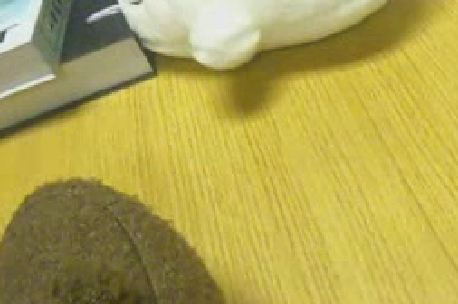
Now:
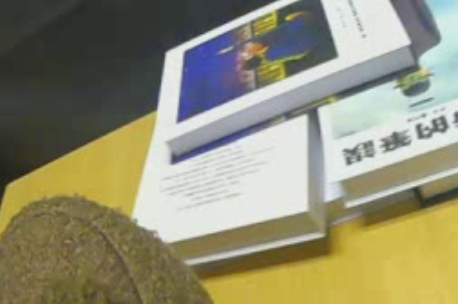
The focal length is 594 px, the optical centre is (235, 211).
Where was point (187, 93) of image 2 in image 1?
out of view
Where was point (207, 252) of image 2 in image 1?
out of view
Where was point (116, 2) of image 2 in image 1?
out of view
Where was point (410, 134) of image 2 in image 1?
out of view
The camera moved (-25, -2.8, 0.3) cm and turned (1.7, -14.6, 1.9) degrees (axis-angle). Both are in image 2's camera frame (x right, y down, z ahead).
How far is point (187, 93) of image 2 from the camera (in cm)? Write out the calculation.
In image 1: out of view, so can't triangulate
Depth by eye ≈ 53.9 cm
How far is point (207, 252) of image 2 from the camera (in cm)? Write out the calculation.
In image 1: out of view, so can't triangulate
Depth by eye ≈ 47.3 cm
